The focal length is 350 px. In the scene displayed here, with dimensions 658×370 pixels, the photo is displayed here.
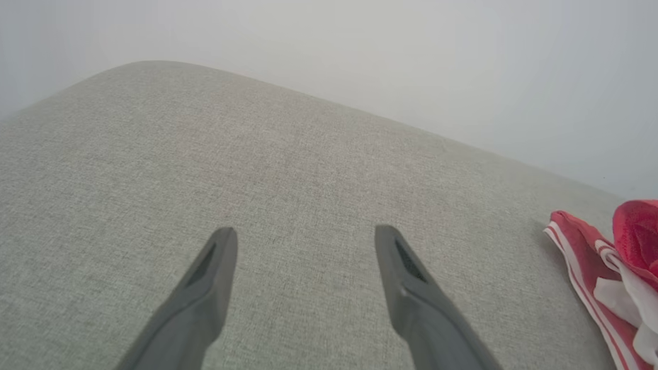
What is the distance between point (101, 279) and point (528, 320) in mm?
248

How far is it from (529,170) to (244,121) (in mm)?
286

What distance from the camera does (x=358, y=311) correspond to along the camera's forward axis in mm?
200

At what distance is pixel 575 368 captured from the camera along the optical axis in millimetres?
203

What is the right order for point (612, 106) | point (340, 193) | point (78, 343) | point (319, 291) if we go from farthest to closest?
point (612, 106), point (340, 193), point (319, 291), point (78, 343)

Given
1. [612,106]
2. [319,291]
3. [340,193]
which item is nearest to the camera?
[319,291]

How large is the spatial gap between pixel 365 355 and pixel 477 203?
0.169 m

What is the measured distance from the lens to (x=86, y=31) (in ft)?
1.972

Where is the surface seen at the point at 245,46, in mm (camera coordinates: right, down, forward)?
(-144, -240, 589)

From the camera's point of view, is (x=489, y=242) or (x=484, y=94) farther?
(x=484, y=94)

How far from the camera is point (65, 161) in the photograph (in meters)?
0.239

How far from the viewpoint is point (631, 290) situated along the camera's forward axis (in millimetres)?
207

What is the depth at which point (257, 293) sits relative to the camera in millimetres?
193

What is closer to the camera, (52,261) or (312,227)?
(52,261)

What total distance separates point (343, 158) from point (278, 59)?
1.195 feet

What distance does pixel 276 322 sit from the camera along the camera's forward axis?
0.605 feet

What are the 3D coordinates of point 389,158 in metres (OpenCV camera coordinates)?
(0.055, -0.025, 0.321)

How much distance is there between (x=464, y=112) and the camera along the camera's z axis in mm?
624

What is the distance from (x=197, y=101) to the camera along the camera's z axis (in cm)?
33.7

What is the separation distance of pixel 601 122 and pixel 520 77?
0.574 feet

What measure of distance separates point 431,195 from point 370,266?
9.8 cm

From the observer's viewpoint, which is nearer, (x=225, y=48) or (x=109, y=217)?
(x=109, y=217)

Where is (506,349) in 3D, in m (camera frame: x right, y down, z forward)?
(0.101, 0.094, 0.202)
